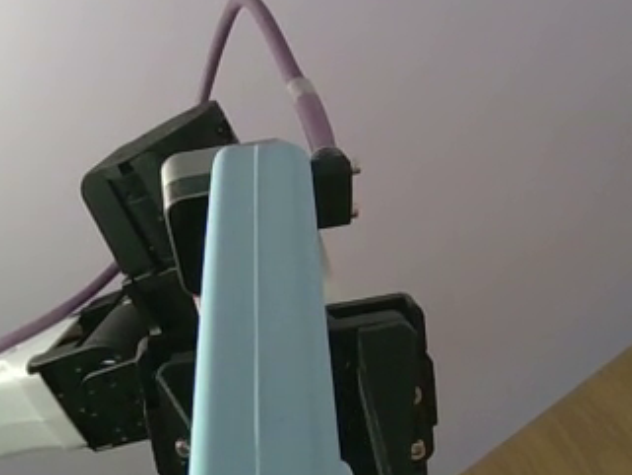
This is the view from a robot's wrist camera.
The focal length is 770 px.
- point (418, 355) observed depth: 25.2 cm
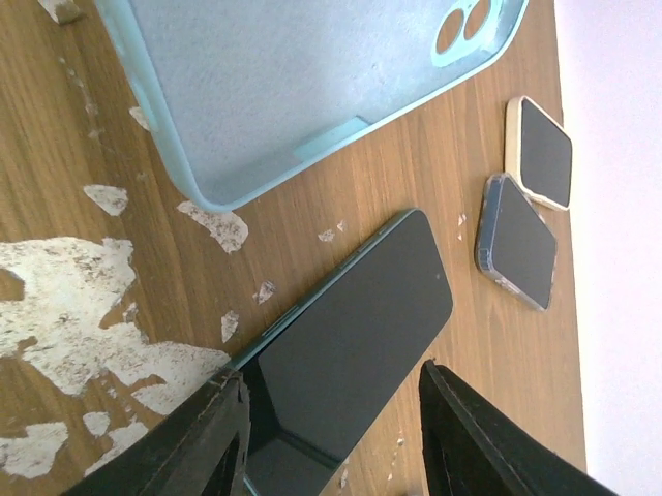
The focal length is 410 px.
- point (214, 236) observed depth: 13.7 cm
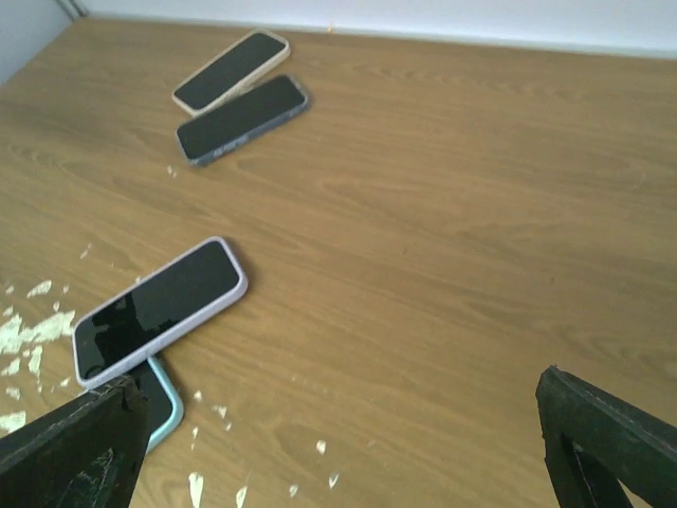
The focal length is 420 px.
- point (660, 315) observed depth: 26.9 cm
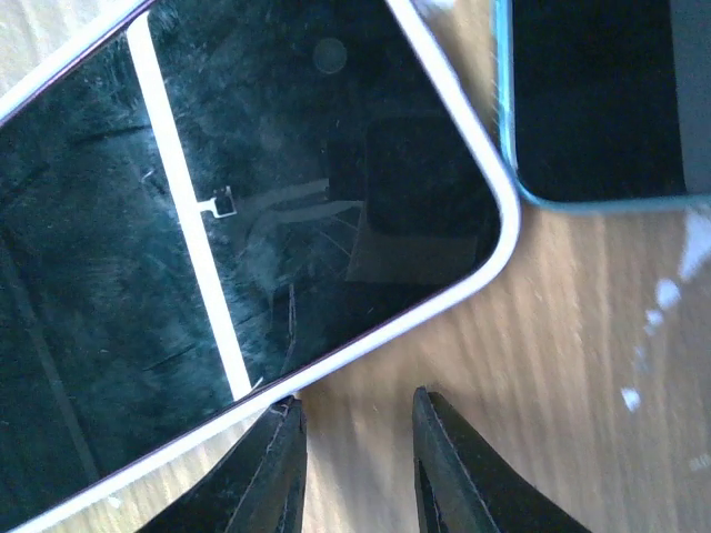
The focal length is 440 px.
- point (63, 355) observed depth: 10.2 cm
